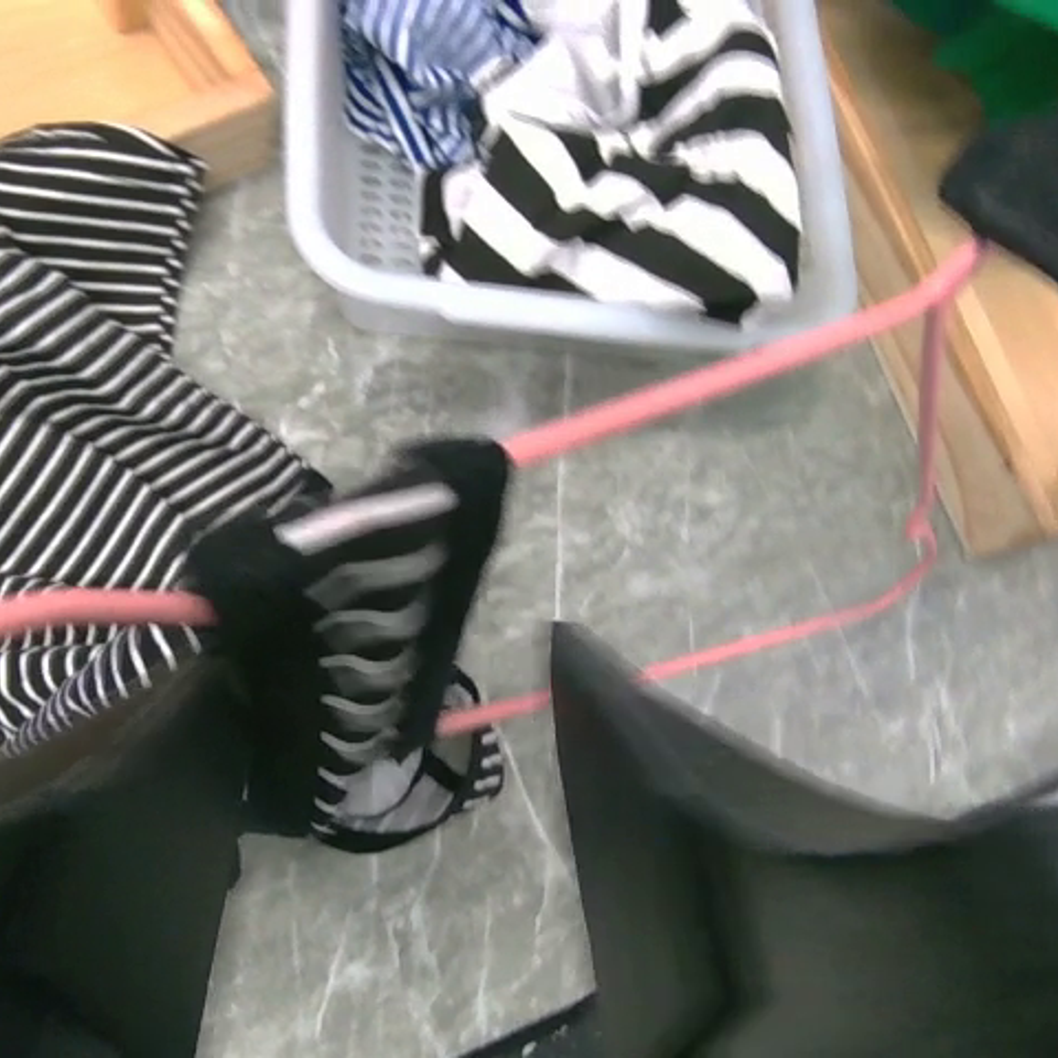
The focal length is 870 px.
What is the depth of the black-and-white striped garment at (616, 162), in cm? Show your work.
Real size ≈ 13.3 cm
Endpoints: (474, 162), (792, 162)
Size in pixels = 792 - 474 = 318 px
Depth = focal length * real size / size in pixels = 870 * 13.3 / 318 = 36.4 cm
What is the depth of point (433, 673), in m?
0.141
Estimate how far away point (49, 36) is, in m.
0.432
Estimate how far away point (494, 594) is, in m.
0.429
